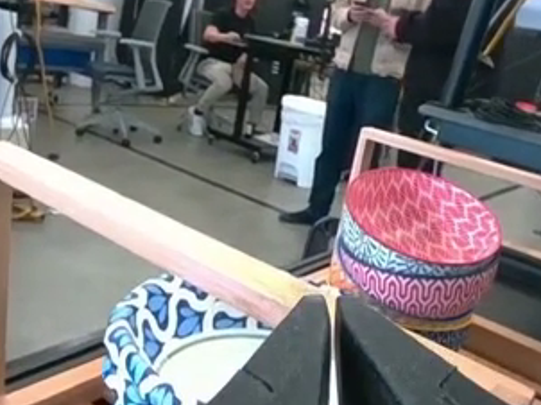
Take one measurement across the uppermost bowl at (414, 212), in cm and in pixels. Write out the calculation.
True size ≈ 12.1 cm
Opposite edges: (346, 195), (501, 239)
Size in pixels = √((501 − 346)² + (239 − 195)²) = 161 px
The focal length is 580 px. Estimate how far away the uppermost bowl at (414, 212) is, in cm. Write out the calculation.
Depth = focal length × true size / size in pixels = 580 × 12.1 / 161 = 43.6 cm
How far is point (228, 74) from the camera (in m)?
4.82
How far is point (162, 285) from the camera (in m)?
0.38
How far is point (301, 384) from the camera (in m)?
0.07
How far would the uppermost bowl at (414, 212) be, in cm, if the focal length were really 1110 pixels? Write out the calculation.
Depth = focal length × true size / size in pixels = 1110 × 12.1 / 161 = 83.4 cm
